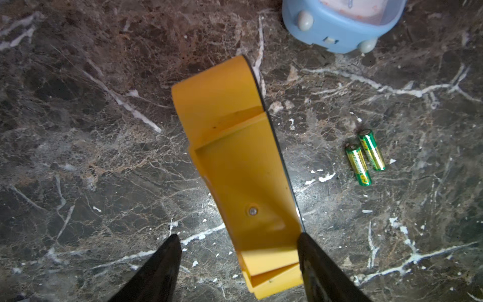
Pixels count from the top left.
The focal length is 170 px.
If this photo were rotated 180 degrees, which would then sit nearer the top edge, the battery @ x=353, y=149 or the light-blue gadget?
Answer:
The battery
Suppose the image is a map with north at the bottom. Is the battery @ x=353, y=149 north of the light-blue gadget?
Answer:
Yes
